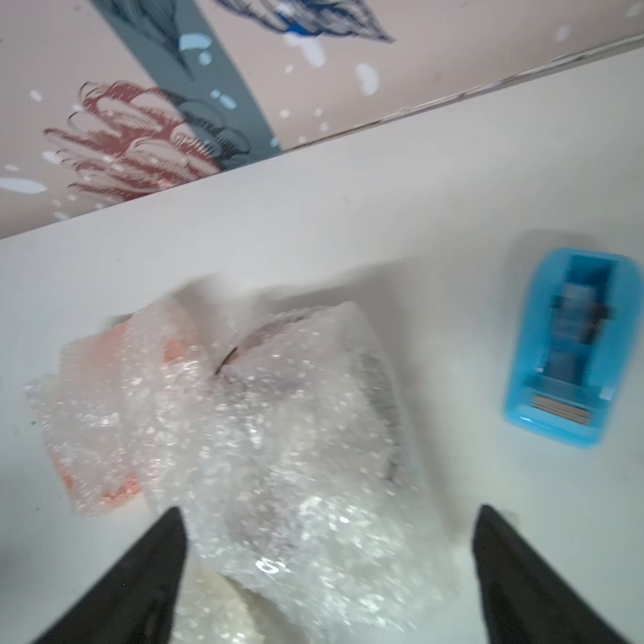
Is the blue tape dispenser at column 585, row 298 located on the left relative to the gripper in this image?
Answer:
No.
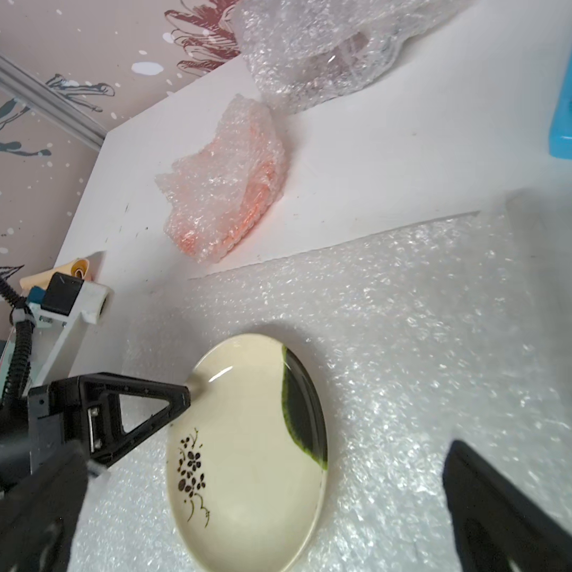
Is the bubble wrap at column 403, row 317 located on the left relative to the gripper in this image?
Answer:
No.
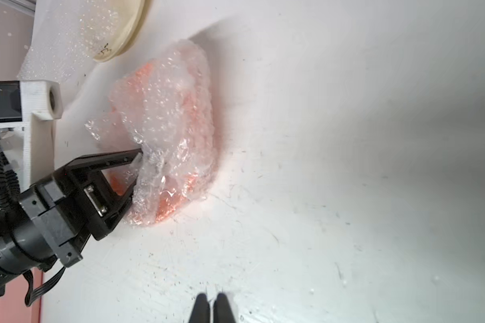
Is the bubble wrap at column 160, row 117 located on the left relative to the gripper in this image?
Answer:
Yes.
